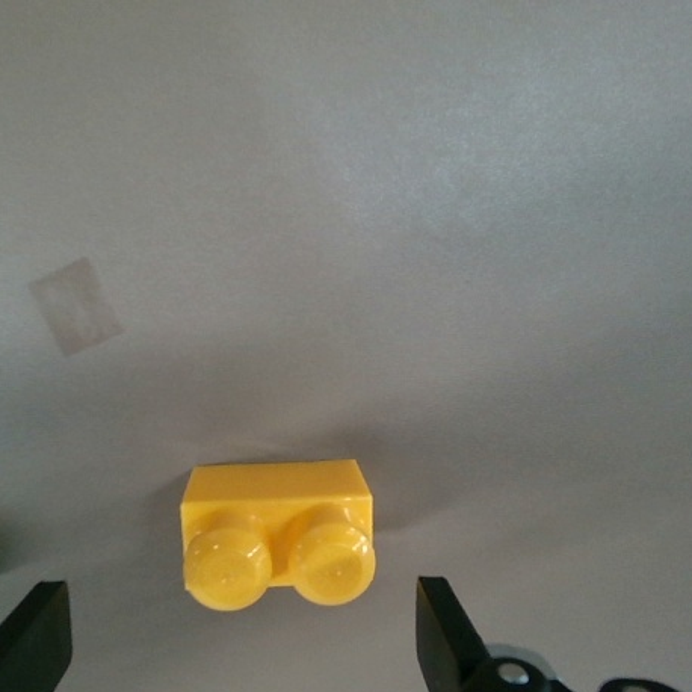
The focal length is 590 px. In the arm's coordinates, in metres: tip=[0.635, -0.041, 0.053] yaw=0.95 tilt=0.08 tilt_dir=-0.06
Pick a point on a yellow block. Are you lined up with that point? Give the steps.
Yellow block: at (278, 532)
Where the gripper would land: (246, 575)
Gap right in the picture ≈ 0.010 m
Gap up in the picture ≈ 0.006 m
Picture right, in the arm's axes = (cos(yaw), sin(yaw)) = (cos(0.95), sin(0.95)) = (0.582, 0.813)
Picture up, in the arm's axes = (-sin(yaw), cos(yaw)) = (-0.813, 0.582)
Move = gap right · picture right + gap up · picture up = 0.010 · (0.582, 0.813) + 0.006 · (-0.813, 0.582) = (0.001, 0.012) m
Goal = tip + move = (0.635, -0.041) + (0.001, 0.012) = (0.636, -0.029) m
Distance to move = √(0.001² + 0.012²) = 0.012 m
Lined up (within 0.02 m)? 0.012 < 0.02, so yes
